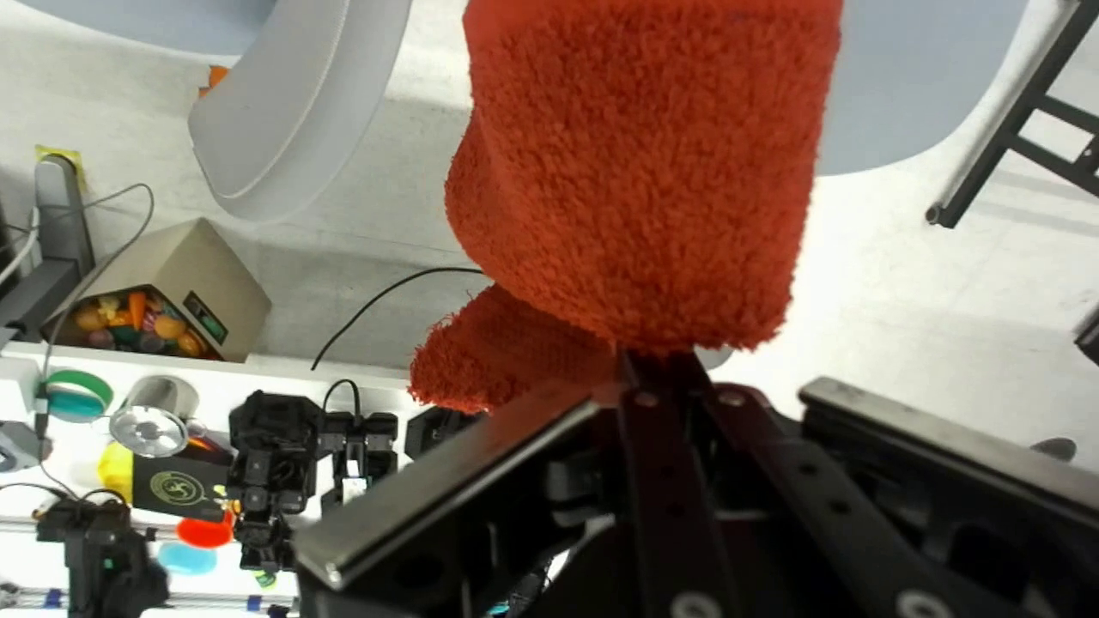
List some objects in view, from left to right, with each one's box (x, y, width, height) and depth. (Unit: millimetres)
- green tape roll: [45, 370, 68, 41], 861 mm
- cardboard box: [58, 219, 213, 143], 1325 mm
- toy vegetable: [74, 306, 33, 26], 1290 mm
- yellow block: [97, 442, 36, 62], 929 mm
- toy vegetable: [128, 291, 18, 39], 1299 mm
- black box: [132, 444, 100, 78], 947 mm
- toy vegetable: [155, 314, 31, 26], 1327 mm
- light blue plastic lid: [157, 542, 60, 34], 1099 mm
- toy vegetable: [177, 331, 28, 27], 1350 mm
- black metal frame: [925, 0, 174, 228], 1446 mm

